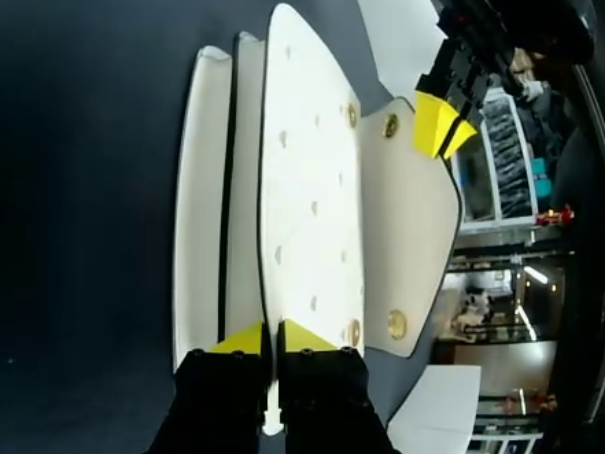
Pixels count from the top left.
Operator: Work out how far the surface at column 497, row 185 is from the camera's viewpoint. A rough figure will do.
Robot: Maybe 206 cm.
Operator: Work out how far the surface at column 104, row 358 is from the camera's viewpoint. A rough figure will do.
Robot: Maybe 9 cm.
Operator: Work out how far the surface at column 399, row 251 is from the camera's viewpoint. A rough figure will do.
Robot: Maybe 19 cm.
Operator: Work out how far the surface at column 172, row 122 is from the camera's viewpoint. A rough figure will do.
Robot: Maybe 13 cm.
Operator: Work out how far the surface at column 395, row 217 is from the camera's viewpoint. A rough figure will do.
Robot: Maybe 20 cm.
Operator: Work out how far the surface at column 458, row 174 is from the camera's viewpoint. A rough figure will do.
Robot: Maybe 232 cm.
